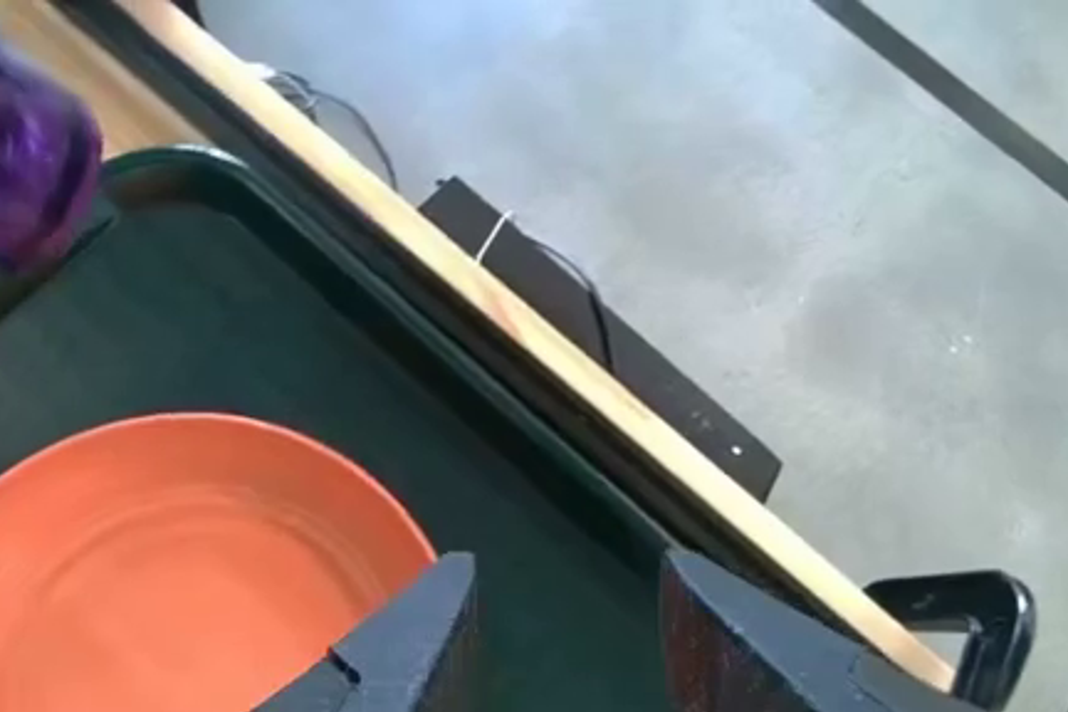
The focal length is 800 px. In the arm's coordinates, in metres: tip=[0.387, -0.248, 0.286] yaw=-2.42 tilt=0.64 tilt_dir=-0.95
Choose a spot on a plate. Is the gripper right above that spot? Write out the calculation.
Plate: pixel (166, 594)
Going straight down, the gripper lands at: (477, 648)
Error right in the picture ≈ -0.146 m
Error up in the picture ≈ 0.022 m
Picture right, in the arm's axes = (cos(yaw), sin(yaw)) = (cos(-2.42), sin(-2.42)) = (-0.751, -0.661)
Picture up, in the arm's axes = (-sin(yaw), cos(yaw)) = (0.661, -0.751)
Move = error right * picture right + error up * picture up = -0.146 * (-0.751, -0.661) + 0.022 * (0.661, -0.751) = (0.124, 0.080) m
Goal = tip + move = (0.387, -0.248) + (0.124, 0.080) = (0.511, -0.168) m
Length of the move = sqrt(0.124^2 + 0.080^2) = 0.148 m
Lined up (within 0.02 m)? 0.148 >= 0.02, so no
